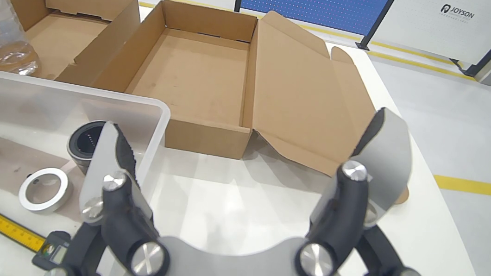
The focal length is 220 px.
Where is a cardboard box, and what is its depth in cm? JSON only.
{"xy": [229, 75], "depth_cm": 43.4}
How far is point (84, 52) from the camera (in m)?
0.32
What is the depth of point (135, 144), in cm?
29.1
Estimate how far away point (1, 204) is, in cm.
22.4
